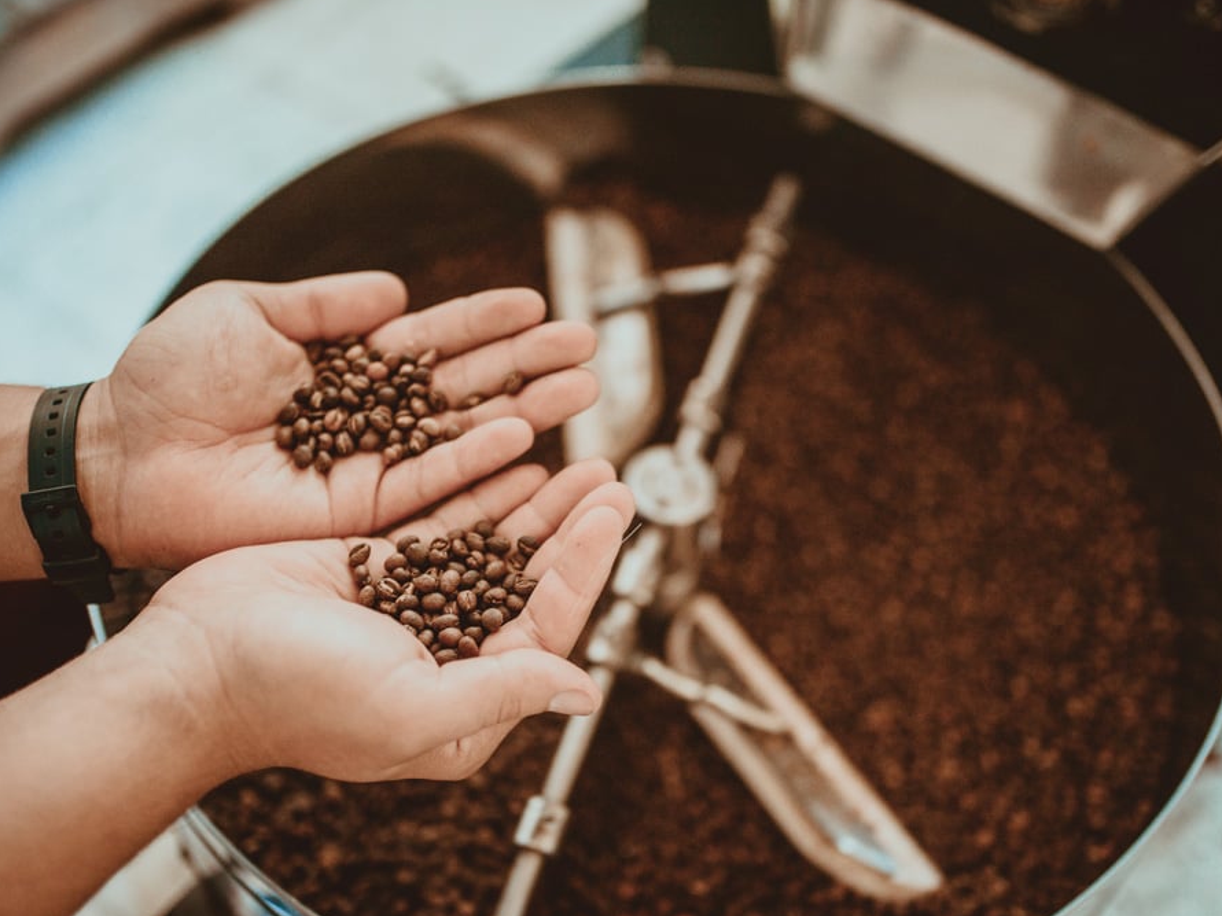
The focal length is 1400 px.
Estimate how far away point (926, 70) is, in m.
0.563
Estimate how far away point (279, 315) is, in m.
0.472
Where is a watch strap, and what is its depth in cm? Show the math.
Pixel: (62, 499)
Edge pixels: (45, 390), (80, 600)
Span in pixels = sqrt((80 - 45)^2 + (600 - 390)^2) = 213 px
Physical span: about 6.8 cm
Depth = focal length * physical span / span in pixels = 1400 * 6.8 / 213 = 44.7 cm
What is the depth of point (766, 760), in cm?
52.4
